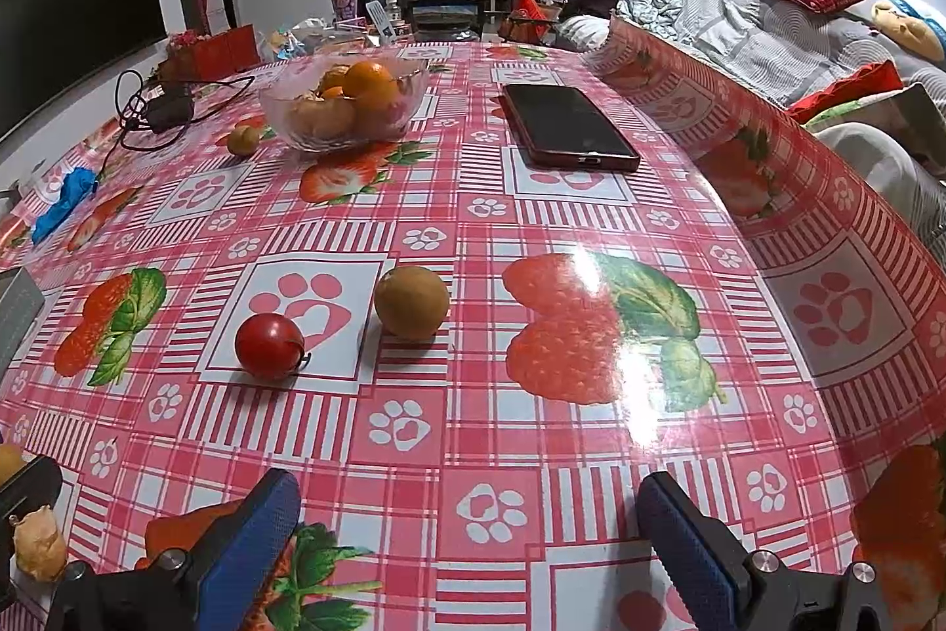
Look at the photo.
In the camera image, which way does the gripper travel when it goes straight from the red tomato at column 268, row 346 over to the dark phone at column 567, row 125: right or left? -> right
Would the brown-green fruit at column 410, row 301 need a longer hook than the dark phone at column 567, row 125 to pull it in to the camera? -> no
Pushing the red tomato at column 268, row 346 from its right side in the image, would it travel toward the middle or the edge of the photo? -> the edge
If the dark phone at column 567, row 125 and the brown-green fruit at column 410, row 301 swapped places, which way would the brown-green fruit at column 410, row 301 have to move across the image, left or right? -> right
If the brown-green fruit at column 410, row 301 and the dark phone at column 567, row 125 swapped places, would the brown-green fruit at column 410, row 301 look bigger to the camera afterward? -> no
